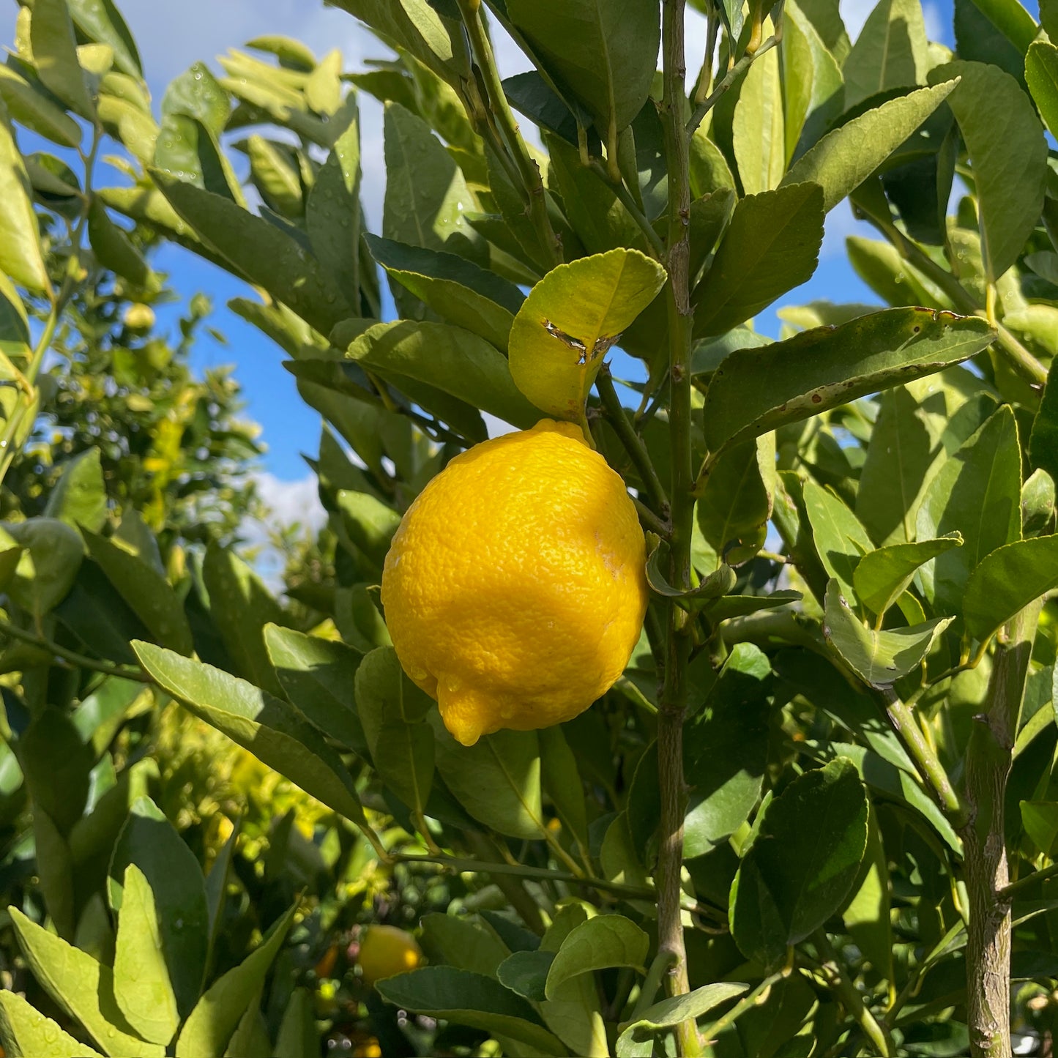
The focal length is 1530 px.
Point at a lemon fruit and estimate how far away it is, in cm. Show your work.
Location: (518, 582)
Opposite edges: (471, 744), (560, 423)
Apparent size = √((560 - 471)² + (744 - 423)²) = 333 px
Real size ≈ 9.4 cm
Depth = focal length × real size / apparent size = 1530 × 9.4 / 333 = 43.2 cm
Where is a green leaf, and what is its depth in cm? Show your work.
Location: (832, 368)
Opposite edges: (705, 411), (984, 322)
Apparent size = √((984 - 705)² + (411 - 322)²) = 293 px
Real size ≈ 8.2 cm
Depth = focal length × real size / apparent size = 1530 × 8.2 / 293 = 42.8 cm
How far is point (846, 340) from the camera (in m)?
0.428
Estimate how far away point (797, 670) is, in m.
0.536
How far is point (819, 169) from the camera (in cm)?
44.0
